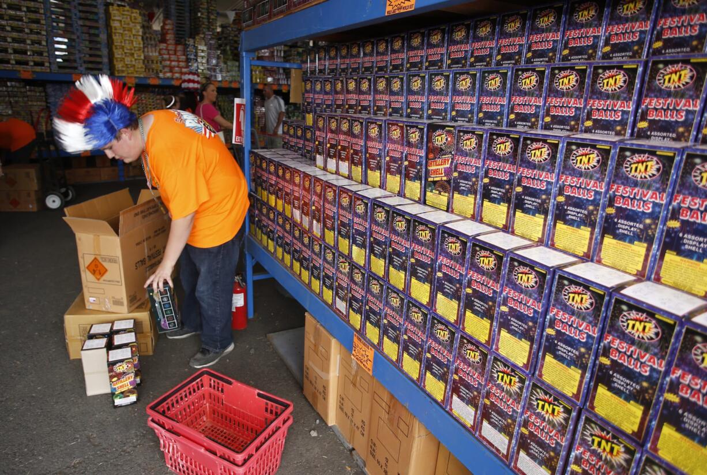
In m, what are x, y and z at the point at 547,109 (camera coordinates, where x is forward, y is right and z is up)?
(1.30, 0.57, 0.37)

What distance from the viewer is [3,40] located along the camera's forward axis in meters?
6.03

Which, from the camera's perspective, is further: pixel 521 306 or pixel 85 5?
pixel 85 5

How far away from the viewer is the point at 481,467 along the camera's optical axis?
1.32m

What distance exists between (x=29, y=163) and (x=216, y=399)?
19.8 feet

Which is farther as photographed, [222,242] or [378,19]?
[222,242]

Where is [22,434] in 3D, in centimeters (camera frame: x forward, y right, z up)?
(222, -165, -98)

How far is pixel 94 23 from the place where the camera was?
6.49m

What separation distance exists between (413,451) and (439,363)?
1.45ft

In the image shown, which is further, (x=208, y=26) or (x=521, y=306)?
(x=208, y=26)

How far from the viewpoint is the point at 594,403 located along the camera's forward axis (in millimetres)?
1025

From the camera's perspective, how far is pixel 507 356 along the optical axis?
1.23 meters

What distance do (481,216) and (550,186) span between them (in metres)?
0.27

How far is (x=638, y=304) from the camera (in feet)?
3.00

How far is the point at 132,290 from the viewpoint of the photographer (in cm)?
292

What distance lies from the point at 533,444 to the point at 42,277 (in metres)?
4.33

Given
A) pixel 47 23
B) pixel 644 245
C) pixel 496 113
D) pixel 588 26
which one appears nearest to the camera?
pixel 644 245

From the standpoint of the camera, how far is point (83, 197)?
6727mm

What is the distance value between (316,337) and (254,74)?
7.05 meters

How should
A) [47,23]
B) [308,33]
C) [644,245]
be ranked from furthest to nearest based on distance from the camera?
[47,23], [308,33], [644,245]

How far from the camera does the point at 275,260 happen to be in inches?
108

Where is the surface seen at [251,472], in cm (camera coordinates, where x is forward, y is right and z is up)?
(183, -42, -97)

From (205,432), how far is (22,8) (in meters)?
6.56
